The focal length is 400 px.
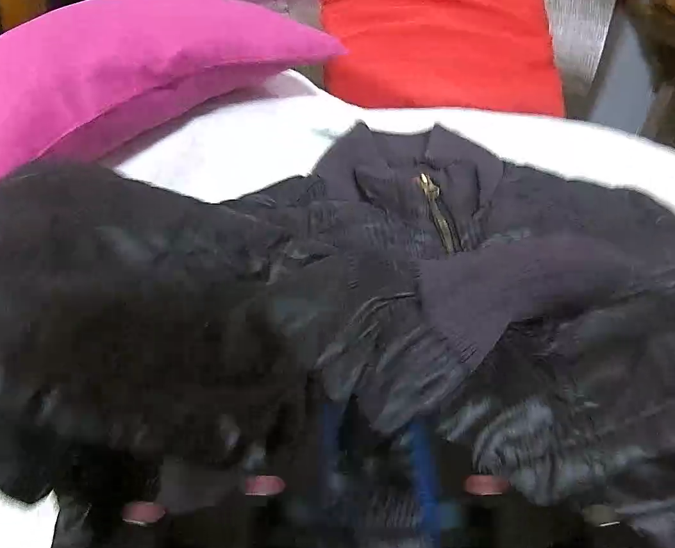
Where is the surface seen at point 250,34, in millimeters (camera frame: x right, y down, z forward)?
(-87, -232, 325)

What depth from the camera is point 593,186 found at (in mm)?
348

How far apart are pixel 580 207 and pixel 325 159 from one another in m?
0.259

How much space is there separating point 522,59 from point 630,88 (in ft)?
1.571

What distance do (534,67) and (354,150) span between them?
42.9 cm

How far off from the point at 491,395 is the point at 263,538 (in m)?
0.142

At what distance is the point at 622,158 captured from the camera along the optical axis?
1.519 feet

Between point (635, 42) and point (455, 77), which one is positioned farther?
point (635, 42)

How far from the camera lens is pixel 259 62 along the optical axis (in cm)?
32.8

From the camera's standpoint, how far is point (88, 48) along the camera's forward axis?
261 mm

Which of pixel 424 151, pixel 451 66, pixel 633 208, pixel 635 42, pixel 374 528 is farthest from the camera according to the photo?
pixel 635 42

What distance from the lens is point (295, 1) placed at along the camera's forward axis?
64.8 centimetres

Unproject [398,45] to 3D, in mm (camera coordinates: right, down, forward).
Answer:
(89, -366, 549)

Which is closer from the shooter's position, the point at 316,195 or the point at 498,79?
the point at 316,195

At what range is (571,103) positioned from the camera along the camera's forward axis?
0.777 meters

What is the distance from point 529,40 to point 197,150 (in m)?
0.591

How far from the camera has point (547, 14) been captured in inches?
24.54

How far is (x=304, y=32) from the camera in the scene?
0.365 m

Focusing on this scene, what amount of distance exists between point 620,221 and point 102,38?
1.684 ft

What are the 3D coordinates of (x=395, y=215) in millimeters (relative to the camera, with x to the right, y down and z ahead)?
(49, -50, 334)

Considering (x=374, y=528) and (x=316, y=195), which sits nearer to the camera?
(x=374, y=528)

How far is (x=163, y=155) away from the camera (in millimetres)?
356

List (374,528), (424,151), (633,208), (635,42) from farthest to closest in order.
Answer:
(635,42) → (424,151) → (633,208) → (374,528)
